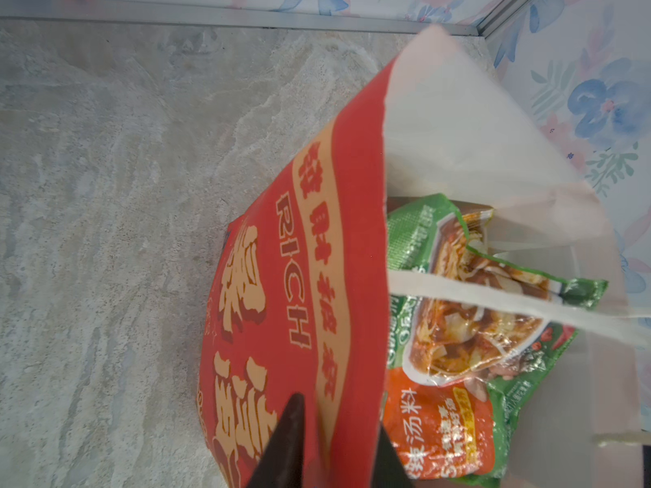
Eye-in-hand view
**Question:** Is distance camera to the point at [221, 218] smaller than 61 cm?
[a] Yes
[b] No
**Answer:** a

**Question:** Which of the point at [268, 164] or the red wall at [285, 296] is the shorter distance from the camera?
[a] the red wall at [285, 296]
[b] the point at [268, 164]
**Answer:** a

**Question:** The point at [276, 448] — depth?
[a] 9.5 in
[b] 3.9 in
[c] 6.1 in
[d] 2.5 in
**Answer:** d

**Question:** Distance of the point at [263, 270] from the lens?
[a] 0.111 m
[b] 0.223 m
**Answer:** a

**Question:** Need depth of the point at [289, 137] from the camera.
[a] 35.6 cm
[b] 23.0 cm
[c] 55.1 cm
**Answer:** a

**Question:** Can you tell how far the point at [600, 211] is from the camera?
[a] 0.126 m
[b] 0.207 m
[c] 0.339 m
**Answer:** a

